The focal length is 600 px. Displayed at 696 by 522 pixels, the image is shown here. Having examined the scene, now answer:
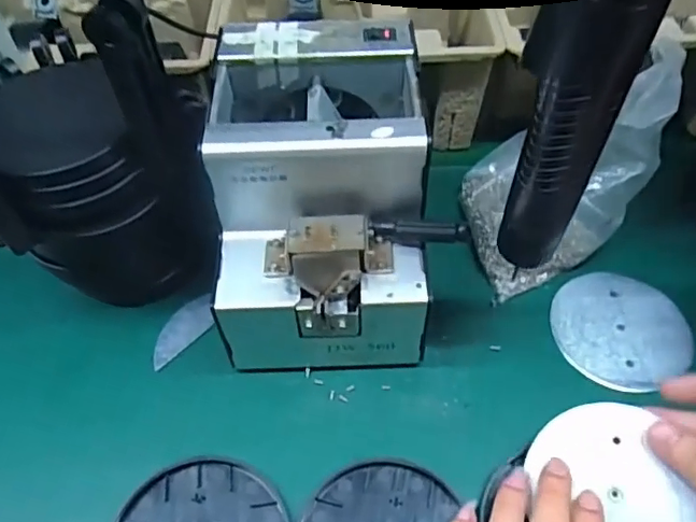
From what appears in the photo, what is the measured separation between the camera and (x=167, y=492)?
0.351m

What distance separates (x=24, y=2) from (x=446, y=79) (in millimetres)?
381

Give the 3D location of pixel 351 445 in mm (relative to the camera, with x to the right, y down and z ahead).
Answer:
(2, 112, 365)

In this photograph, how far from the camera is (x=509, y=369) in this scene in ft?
1.309

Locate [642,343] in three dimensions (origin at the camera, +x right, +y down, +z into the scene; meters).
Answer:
(0.201, 0.056, 0.407)

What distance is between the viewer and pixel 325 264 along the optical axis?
338mm

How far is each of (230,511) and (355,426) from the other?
8.8cm

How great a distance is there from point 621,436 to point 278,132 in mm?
254

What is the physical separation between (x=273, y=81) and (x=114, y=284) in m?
0.183

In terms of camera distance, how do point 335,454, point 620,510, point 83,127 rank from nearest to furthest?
point 620,510 < point 335,454 < point 83,127

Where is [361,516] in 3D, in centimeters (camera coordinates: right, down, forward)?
(0.8, 14.6, 34.2)

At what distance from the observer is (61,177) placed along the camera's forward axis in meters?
0.335

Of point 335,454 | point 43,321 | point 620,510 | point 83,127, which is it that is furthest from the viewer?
point 43,321

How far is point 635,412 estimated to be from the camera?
33.2 cm

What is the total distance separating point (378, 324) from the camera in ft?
1.178

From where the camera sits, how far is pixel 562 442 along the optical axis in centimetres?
33.8

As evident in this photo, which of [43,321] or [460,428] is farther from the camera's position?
[43,321]

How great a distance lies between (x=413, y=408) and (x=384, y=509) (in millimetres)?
66

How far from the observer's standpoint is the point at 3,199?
0.324 meters

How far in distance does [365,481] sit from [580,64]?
251 millimetres

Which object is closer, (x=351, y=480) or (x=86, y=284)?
(x=351, y=480)

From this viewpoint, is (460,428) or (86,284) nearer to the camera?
(460,428)

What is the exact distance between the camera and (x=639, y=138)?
41.6 centimetres
